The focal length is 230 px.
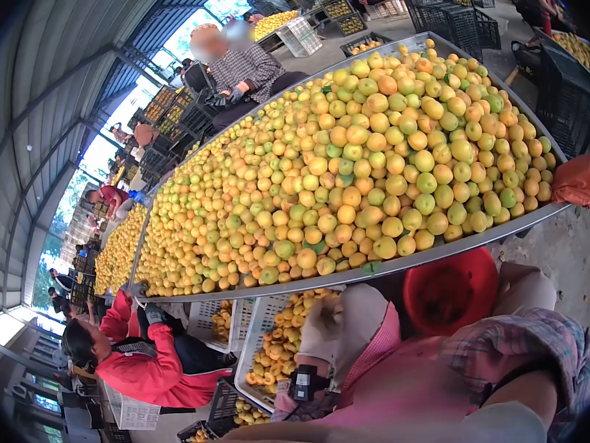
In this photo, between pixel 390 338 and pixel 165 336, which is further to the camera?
pixel 165 336

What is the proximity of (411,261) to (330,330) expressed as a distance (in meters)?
0.223

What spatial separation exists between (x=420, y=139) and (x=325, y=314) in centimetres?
45.1

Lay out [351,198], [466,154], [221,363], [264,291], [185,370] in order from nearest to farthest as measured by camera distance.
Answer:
1. [466,154]
2. [351,198]
3. [264,291]
4. [185,370]
5. [221,363]

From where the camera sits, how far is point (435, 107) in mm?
388

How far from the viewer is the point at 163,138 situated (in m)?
2.541

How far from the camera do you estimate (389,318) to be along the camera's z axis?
472 millimetres

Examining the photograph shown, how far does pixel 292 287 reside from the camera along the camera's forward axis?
0.562 m

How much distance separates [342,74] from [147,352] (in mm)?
1338

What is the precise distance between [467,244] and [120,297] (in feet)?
4.716

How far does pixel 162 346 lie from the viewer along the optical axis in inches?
28.37

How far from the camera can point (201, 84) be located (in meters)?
2.517

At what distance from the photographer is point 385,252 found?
1.462ft

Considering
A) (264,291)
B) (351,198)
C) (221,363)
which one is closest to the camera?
(351,198)

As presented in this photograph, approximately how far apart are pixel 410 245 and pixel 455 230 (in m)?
0.112

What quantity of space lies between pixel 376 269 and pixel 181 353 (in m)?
0.837

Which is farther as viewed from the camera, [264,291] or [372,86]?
[264,291]

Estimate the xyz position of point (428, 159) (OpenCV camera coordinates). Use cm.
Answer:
(29.4, -13.7, 42.3)

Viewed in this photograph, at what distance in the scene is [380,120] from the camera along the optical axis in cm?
46.4

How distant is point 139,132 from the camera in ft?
11.158

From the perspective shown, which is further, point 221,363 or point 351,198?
point 221,363

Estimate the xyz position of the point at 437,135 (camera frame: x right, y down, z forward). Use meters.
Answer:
(0.335, -0.204, 0.427)

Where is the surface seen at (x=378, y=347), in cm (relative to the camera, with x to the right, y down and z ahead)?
(18.5, 27.6, 41.8)
